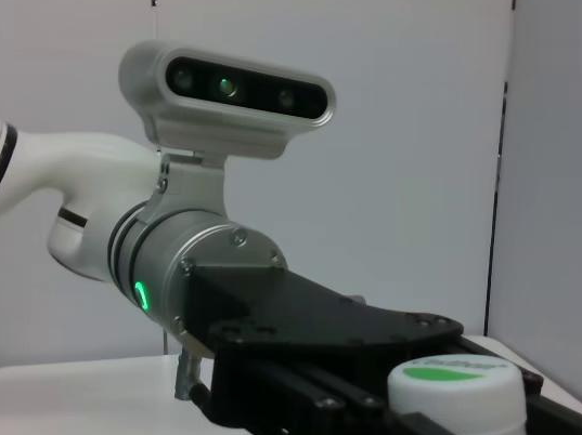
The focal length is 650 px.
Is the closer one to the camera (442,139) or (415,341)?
(415,341)

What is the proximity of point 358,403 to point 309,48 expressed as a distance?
23.79 inches

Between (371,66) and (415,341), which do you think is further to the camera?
(371,66)

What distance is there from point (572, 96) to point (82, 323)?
56.9 cm

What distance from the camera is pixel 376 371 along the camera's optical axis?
18.0 cm

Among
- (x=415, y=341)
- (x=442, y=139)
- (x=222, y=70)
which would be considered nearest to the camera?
(x=415, y=341)

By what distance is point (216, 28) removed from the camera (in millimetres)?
690

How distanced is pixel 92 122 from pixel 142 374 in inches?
10.71

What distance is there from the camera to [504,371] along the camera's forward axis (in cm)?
14.9

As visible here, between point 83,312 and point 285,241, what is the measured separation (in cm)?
23.8

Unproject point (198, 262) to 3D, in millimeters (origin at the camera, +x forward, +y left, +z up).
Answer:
(264, 37, -18)

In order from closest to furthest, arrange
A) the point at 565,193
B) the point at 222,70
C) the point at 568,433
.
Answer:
the point at 568,433, the point at 222,70, the point at 565,193

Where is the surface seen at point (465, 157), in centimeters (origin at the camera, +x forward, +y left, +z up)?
(77.6, -20.6, 7.1)

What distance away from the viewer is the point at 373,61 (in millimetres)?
728

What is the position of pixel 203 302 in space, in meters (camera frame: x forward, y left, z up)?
(0.244, 0.033, -0.032)

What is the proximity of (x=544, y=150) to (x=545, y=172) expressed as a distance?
23mm

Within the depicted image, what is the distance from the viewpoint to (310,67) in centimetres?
71.6

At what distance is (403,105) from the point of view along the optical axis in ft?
2.451

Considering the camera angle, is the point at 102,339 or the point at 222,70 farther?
the point at 102,339

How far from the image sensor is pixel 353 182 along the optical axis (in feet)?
2.487

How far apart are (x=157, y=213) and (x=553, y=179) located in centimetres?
51.3

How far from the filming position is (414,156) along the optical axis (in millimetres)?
764

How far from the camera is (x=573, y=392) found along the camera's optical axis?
67.8cm
